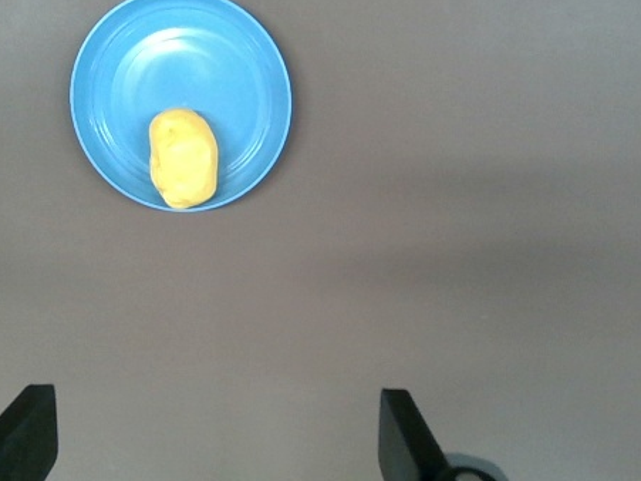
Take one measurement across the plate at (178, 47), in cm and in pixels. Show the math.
Real size ≈ 19.9 cm
Opposite edges: (71, 99), (290, 99)
Size in the image = 290 - 71 = 219 px
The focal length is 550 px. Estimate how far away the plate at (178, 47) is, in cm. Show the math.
Distance = focal length · real size / size in the image = 550 · 19.9 / 219 = 50.0 cm
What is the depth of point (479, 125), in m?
0.520
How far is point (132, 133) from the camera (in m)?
0.519
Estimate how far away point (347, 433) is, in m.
0.604
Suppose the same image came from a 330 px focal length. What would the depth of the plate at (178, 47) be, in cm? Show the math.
Distance = focal length · real size / size in the image = 330 · 19.9 / 219 = 30.0 cm
